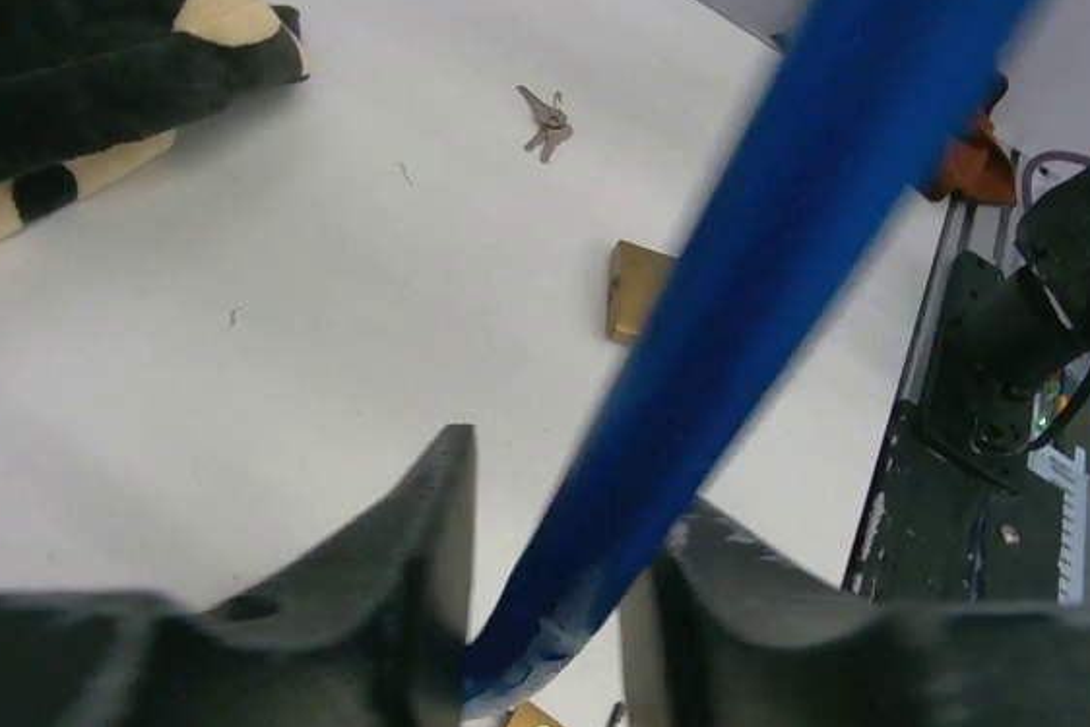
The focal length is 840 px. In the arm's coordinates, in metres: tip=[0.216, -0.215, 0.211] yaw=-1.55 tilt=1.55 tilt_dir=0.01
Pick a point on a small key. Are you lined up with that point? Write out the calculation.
Small key: at (551, 136)
Spot straight below the gripper: (376, 719)
Offset right in the image ~ 0.066 m
Offset up in the image ~ 0.348 m
Image right, in the arm's axes = (cos(yaw), sin(yaw)) = (cos(-1.55), sin(-1.55)) = (0.021, -1.000)
Image up, in the arm's axes = (-sin(yaw), cos(yaw)) = (1.000, 0.021)
Move = offset right * image right + offset up * image up = 0.066 * (0.021, -1.000) + 0.348 * (1.000, 0.021) = (0.349, -0.059) m
Target = tip + move = (0.216, -0.215) + (0.349, -0.059) = (0.565, -0.274) m
Distance to move = sqrt(0.349**2 + (-0.059)**2) = 0.354 m
Lined up (within 0.02 m)? 0.354 >= 0.02, so no
